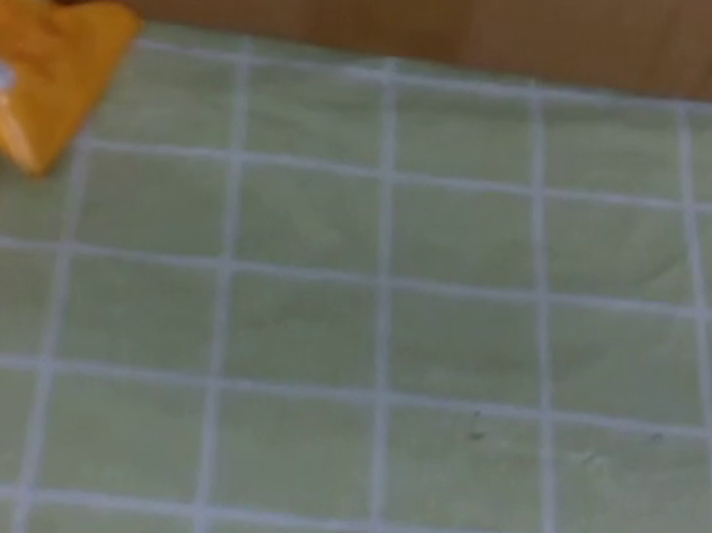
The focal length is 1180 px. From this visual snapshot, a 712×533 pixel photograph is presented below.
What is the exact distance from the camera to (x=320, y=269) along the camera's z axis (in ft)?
1.209

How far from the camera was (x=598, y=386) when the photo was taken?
0.360 meters

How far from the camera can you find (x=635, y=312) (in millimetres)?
375

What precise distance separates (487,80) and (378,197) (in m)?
0.063

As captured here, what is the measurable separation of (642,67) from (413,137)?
0.079 meters

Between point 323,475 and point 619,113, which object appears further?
point 619,113

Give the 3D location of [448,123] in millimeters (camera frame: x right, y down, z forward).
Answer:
(31, -48, 403)

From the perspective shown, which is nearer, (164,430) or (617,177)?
(164,430)

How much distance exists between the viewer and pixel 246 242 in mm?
370

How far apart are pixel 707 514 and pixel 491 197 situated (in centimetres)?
12.0

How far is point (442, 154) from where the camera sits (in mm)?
397

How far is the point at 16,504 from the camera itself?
31.9cm

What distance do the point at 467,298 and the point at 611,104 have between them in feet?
0.312

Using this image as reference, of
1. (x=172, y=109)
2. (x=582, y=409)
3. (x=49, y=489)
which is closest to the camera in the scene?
(x=49, y=489)

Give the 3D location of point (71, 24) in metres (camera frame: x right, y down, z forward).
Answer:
(-0.091, -0.077, 0.382)

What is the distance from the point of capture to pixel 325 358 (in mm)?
353

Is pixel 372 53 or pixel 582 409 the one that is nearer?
pixel 582 409

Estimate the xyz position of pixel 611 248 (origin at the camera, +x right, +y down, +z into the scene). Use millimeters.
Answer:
(82, -6, 386)

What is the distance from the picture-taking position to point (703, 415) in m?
0.360

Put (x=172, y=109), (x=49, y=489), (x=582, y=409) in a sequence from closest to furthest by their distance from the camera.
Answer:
(x=49, y=489) < (x=582, y=409) < (x=172, y=109)

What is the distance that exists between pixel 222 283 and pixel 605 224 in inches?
4.97

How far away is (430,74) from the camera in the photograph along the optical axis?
0.412m

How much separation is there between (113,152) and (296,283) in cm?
7.5
